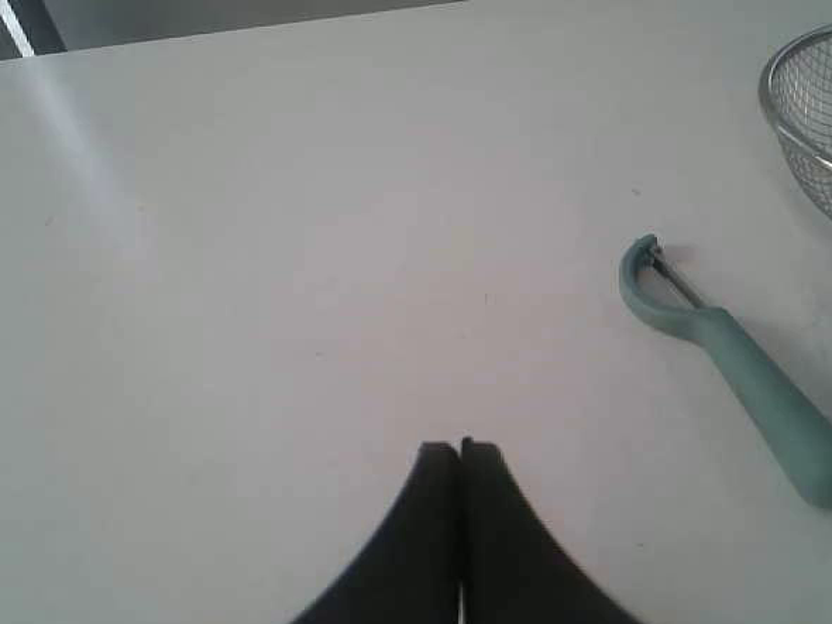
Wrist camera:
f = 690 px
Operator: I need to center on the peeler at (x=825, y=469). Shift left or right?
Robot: right
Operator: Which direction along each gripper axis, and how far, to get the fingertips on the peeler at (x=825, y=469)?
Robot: 5.1 inches right, 2.6 inches down and 4.2 inches forward
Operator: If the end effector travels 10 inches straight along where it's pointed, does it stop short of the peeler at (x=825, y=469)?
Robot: No
